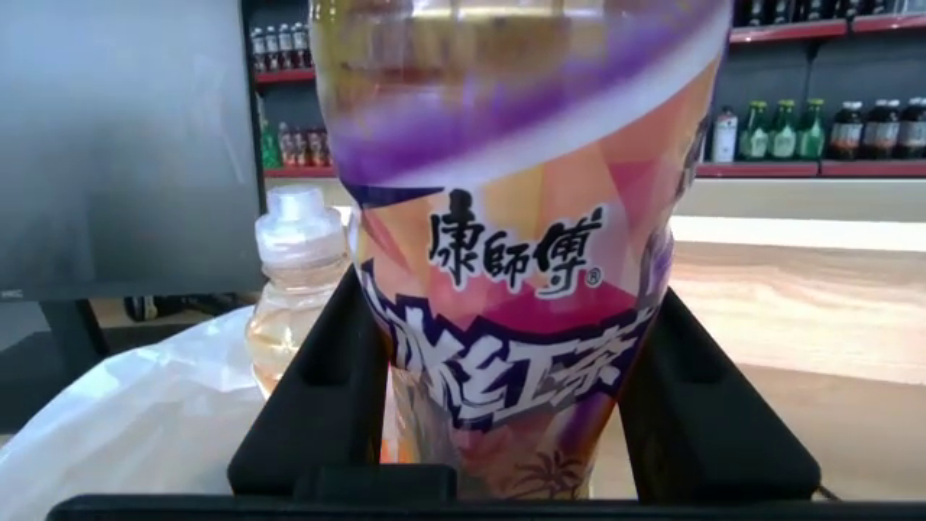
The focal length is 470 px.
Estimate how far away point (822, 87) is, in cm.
150.9
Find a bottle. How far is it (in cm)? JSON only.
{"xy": [812, 136], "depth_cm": 146.3}
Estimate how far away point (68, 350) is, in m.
0.528
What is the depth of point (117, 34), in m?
0.418
